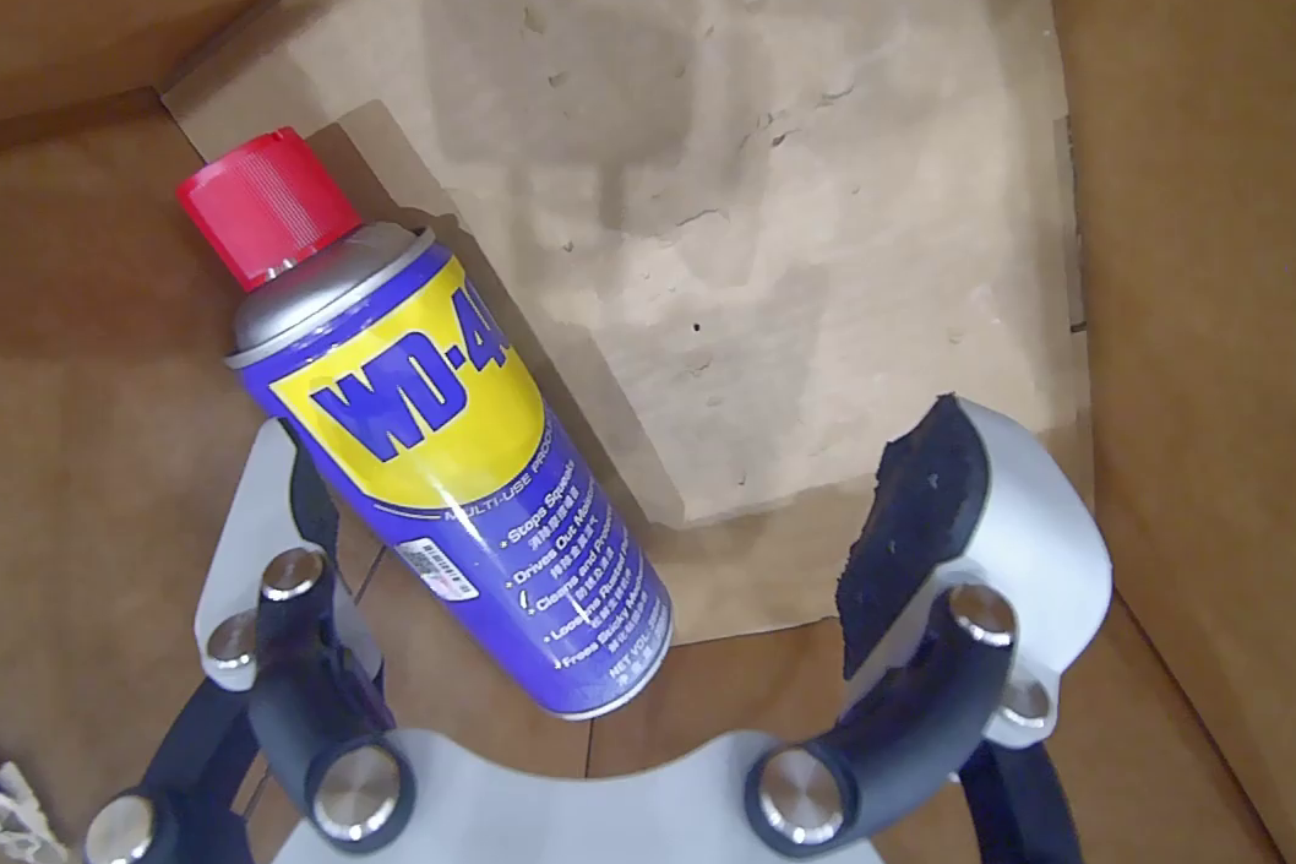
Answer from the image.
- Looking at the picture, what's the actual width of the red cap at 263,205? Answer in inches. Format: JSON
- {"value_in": 1.2}
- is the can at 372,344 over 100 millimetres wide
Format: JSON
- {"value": false}
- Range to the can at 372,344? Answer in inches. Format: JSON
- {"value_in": 5.2}
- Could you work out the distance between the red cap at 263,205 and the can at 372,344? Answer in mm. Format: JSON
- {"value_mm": 40}
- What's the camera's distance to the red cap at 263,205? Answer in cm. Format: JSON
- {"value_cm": 13.0}
